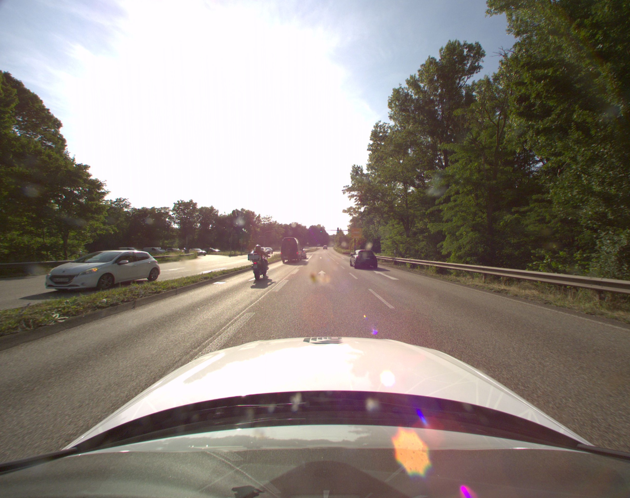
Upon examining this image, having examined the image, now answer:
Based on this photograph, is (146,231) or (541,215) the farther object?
(146,231)

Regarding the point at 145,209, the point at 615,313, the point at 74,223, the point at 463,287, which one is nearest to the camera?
the point at 615,313

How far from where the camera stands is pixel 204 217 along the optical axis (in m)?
70.4

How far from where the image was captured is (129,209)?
71.8 metres

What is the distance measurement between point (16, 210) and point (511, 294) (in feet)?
101

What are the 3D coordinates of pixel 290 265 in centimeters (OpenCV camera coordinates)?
(-276, 168, 2250)

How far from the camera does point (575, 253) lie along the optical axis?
9.11 metres

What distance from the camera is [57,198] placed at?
2003 cm

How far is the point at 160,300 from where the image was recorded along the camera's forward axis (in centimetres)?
745

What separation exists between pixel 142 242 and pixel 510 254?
3354 inches

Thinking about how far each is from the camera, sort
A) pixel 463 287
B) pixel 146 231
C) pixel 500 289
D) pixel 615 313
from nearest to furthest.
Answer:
pixel 615 313 < pixel 500 289 < pixel 463 287 < pixel 146 231

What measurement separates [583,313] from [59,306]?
467 inches

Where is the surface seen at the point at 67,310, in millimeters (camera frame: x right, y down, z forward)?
(-5670, 1406, 5315)

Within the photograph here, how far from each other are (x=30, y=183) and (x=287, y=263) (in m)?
21.9

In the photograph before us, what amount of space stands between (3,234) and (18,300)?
24.8 metres

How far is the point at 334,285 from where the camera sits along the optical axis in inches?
397

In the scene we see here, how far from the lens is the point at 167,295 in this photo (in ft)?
26.2

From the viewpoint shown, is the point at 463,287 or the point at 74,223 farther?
the point at 74,223

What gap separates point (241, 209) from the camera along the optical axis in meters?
77.4

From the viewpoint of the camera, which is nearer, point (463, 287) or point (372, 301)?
point (372, 301)

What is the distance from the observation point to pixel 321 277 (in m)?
12.8

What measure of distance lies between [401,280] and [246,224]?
7324 cm

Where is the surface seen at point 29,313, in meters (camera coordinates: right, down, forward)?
(-5.92, 1.33, 4.80)
